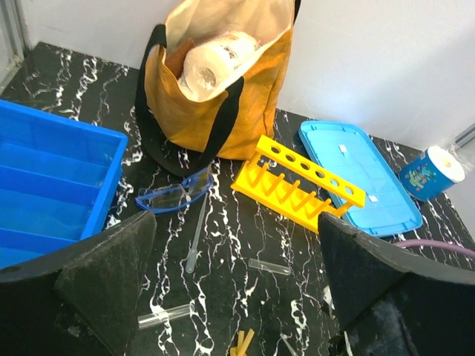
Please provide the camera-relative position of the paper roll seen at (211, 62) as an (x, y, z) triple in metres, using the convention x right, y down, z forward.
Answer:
[-0.043, -0.190, 0.464]
